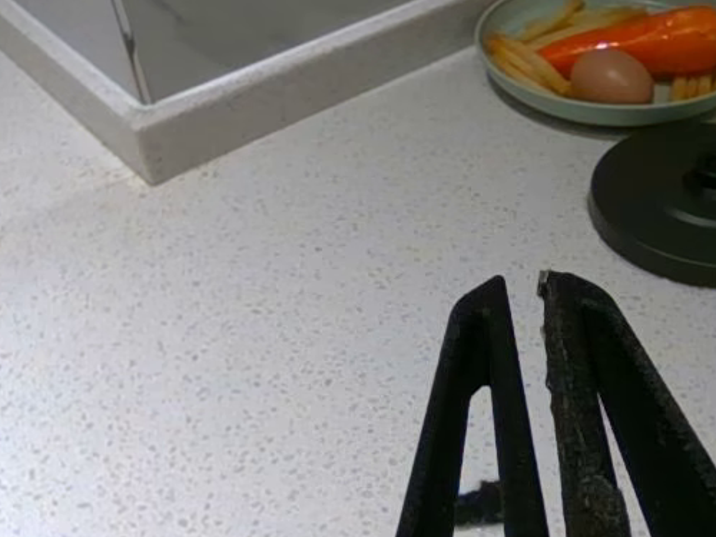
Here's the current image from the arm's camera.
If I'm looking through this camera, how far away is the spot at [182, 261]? approx. 53.1 centimetres
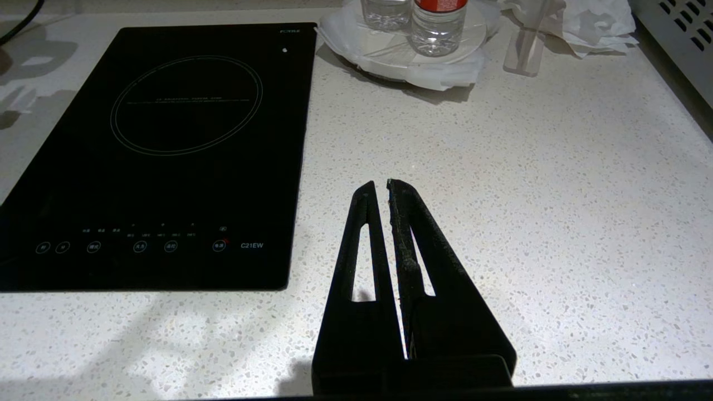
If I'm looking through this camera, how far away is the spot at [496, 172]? approx. 39.2 centimetres
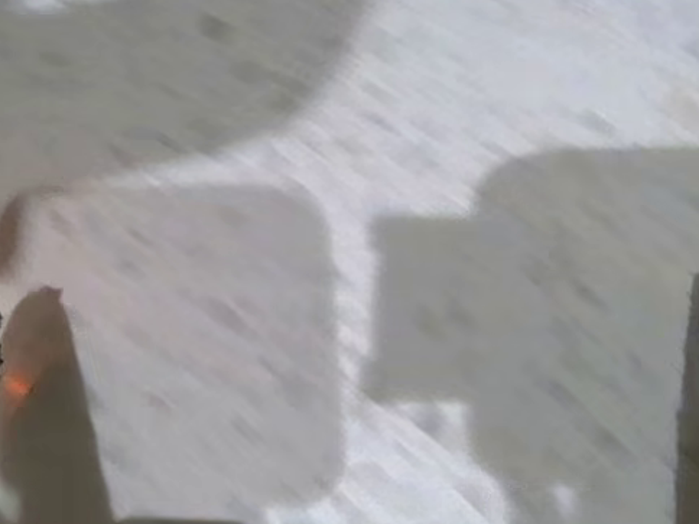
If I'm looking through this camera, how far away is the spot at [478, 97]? approx. 13.9 centimetres
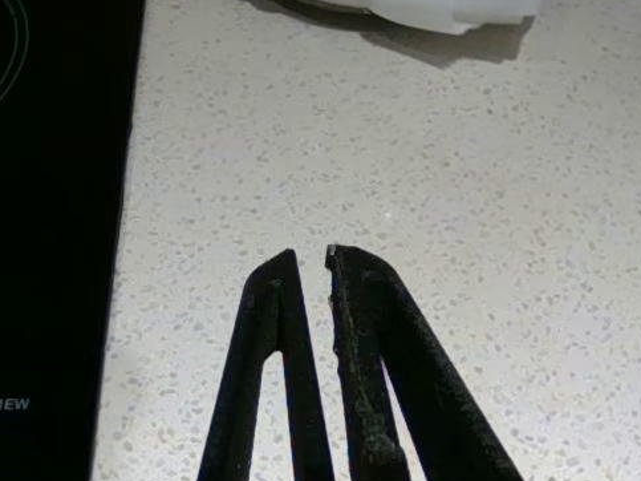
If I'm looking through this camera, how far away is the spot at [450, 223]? approx. 40.0 centimetres
